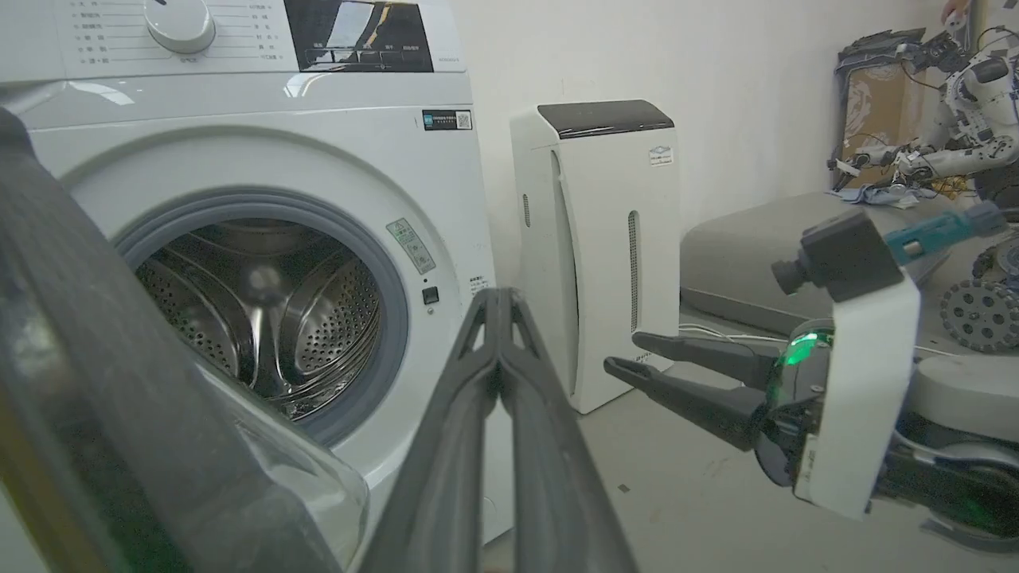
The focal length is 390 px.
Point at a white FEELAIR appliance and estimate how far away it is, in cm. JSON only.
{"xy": [595, 160], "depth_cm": 80.1}
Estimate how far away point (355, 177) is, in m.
0.451
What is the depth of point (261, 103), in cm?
38.1
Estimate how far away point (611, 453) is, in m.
0.852
